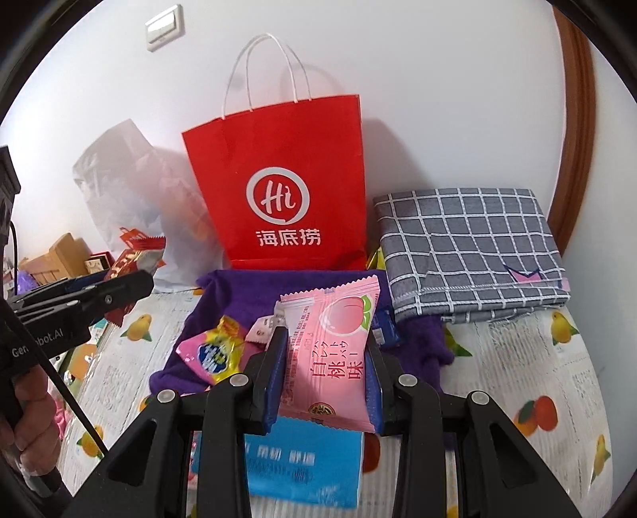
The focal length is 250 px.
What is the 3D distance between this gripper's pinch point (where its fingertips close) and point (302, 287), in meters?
0.25

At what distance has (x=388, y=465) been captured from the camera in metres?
0.19

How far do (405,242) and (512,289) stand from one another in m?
0.18

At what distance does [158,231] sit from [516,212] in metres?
0.61

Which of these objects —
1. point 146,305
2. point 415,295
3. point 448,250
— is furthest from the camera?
point 146,305

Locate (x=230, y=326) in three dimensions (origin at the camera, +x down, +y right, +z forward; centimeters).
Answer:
(6.8, -11.3, 28.0)

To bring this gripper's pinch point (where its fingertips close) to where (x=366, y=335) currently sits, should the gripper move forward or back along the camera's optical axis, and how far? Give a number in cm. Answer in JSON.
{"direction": "back", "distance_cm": 2.5}

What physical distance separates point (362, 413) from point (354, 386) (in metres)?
0.01

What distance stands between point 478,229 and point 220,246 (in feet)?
1.48

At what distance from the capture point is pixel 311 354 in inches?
4.08

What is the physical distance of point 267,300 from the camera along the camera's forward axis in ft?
1.23

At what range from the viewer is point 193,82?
0.973 feet

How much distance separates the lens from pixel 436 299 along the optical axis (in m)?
0.28

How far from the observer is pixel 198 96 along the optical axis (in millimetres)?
316

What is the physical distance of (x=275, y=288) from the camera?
0.38m

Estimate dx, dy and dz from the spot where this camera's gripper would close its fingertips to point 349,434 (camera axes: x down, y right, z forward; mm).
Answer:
(101, 21, 45)

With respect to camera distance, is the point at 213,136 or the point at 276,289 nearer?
the point at 213,136

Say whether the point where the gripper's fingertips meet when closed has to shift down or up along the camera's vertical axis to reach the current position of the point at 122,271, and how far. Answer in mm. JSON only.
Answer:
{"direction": "up", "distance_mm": 36}

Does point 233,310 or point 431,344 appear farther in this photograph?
point 233,310

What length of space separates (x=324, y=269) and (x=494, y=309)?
0.849 feet

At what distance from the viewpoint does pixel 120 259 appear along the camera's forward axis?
13.9 cm

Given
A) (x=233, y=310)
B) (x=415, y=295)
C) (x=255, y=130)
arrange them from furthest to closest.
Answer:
1. (x=233, y=310)
2. (x=415, y=295)
3. (x=255, y=130)

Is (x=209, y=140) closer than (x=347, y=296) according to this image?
No

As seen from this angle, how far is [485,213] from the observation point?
356mm

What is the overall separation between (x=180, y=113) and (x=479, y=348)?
24.86 inches

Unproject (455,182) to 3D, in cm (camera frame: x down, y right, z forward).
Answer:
(-16.4, 24.5, 38.8)

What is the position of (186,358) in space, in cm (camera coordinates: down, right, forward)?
(10.8, -16.9, 25.5)
